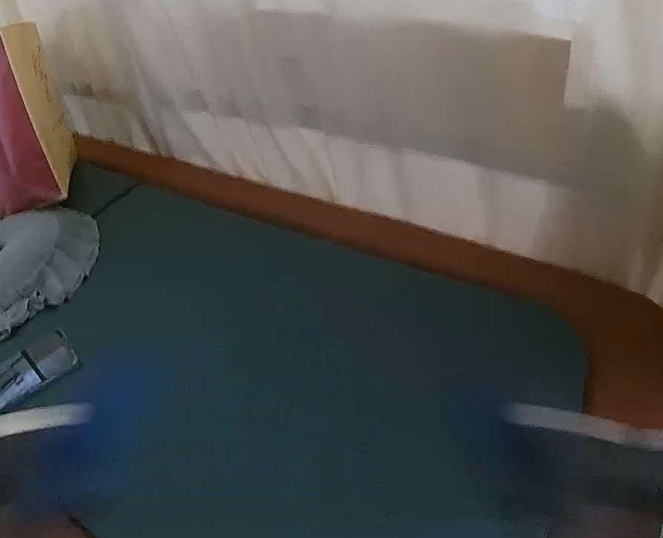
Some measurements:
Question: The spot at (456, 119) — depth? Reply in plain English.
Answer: Depth: 54.7 centimeters.

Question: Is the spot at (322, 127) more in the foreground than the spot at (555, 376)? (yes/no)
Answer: No.

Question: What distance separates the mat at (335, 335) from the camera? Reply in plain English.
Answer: The depth is 53.7 centimeters.

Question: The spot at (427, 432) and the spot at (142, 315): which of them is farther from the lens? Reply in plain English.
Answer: The farther one is the spot at (142, 315).

